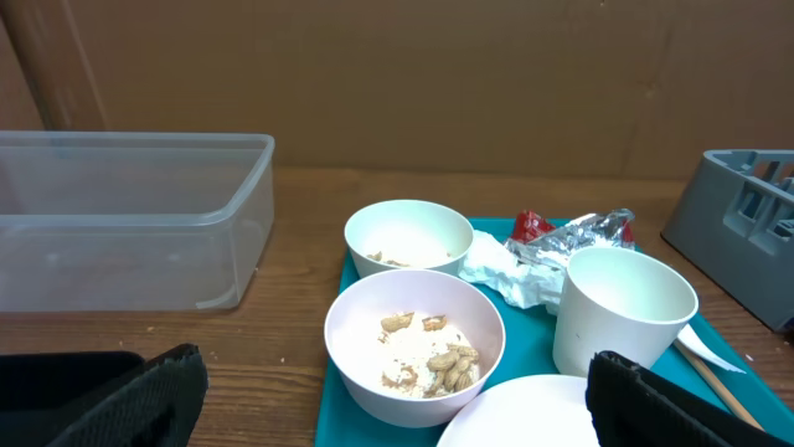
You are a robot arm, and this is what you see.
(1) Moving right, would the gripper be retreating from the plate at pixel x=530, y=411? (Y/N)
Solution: N
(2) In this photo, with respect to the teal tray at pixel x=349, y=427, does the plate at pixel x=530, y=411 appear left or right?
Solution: right
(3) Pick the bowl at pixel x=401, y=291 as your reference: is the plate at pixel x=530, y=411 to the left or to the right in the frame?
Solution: right
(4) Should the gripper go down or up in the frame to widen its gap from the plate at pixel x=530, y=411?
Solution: up
